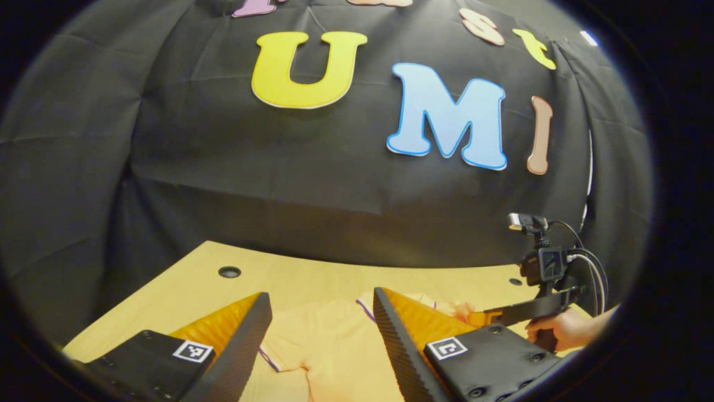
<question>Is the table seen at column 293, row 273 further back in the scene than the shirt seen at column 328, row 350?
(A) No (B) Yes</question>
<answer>B</answer>
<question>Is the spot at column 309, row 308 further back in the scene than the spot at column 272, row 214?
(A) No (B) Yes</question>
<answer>A</answer>
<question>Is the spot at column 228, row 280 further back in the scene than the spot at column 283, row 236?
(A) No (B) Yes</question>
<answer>A</answer>
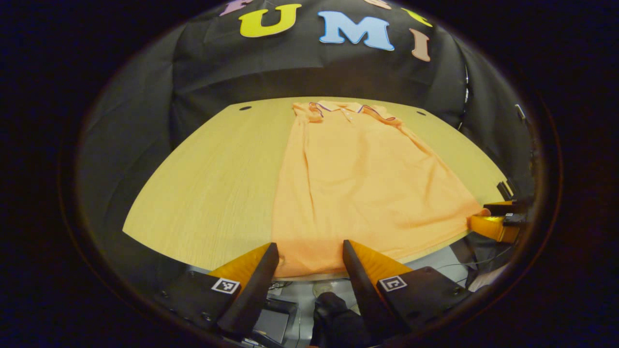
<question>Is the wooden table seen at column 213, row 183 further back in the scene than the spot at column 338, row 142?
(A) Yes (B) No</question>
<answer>B</answer>
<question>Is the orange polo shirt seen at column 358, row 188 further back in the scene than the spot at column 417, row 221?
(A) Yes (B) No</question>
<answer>A</answer>
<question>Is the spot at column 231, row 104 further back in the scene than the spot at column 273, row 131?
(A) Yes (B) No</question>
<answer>A</answer>
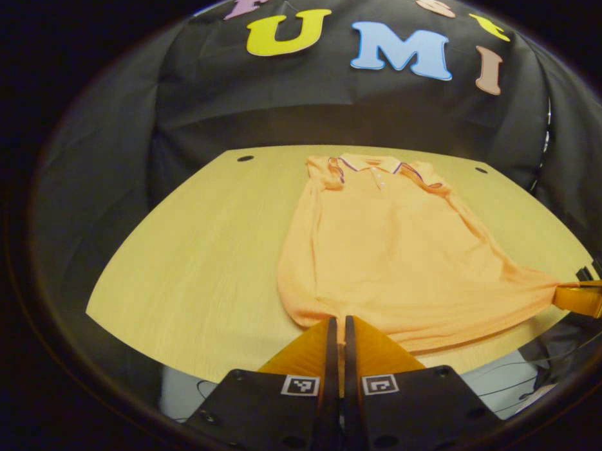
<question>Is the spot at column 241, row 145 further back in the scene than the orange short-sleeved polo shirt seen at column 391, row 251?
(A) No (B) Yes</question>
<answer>B</answer>
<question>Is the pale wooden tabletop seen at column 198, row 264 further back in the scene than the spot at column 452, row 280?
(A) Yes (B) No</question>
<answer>A</answer>
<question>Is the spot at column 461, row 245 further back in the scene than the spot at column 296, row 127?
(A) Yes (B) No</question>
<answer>B</answer>
